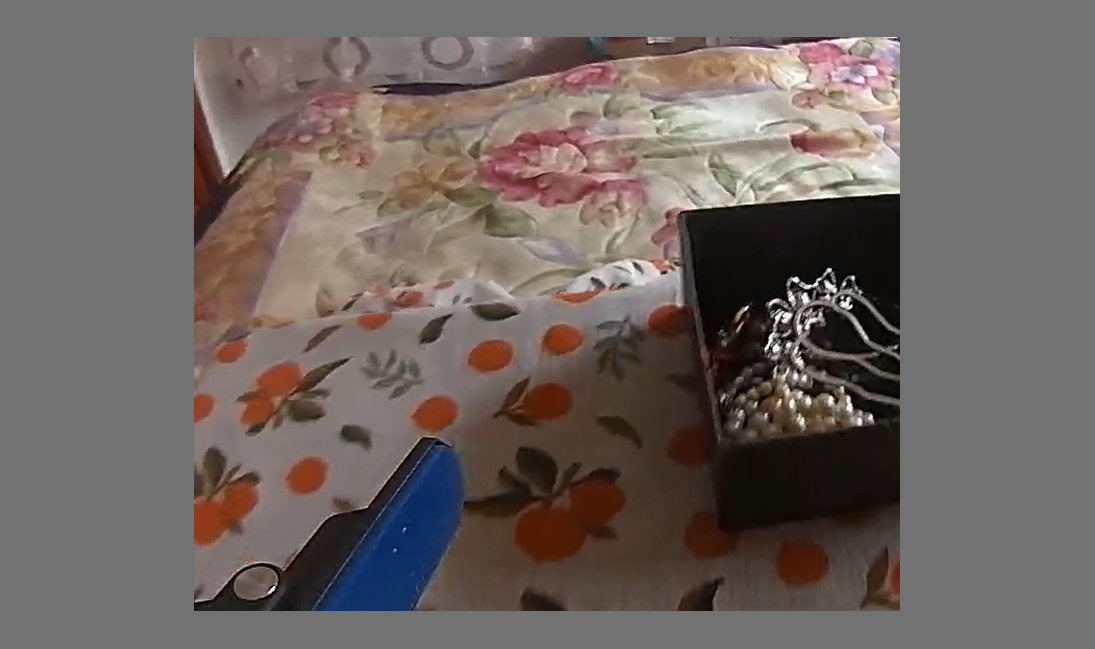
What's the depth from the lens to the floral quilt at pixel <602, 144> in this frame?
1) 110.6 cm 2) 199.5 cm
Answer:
1)
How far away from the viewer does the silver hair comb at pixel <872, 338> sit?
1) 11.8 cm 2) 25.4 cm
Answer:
2)
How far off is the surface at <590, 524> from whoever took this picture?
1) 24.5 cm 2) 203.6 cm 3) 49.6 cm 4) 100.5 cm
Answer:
1)
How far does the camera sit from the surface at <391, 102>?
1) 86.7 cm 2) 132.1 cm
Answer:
2)
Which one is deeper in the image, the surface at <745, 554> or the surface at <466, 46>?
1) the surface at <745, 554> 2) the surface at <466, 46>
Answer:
2)
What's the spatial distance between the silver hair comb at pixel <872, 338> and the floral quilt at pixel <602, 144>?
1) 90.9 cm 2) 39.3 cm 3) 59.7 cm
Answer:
1)
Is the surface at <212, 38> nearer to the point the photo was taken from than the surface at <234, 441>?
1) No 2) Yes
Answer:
1)
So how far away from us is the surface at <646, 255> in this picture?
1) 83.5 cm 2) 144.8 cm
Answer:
1)
